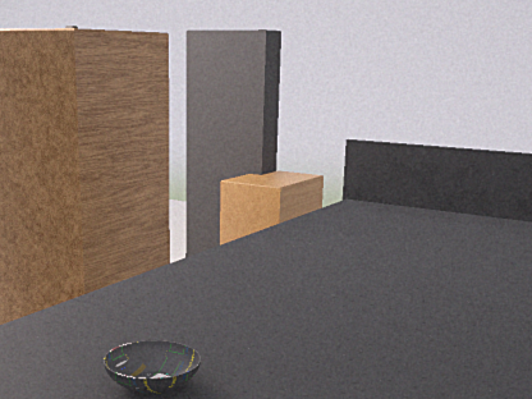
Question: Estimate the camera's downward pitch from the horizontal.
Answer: 11 degrees

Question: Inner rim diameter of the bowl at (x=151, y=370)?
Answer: 12 centimetres

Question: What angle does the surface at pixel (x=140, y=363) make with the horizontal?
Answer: 37 degrees

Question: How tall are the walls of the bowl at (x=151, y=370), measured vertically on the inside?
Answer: 3 centimetres

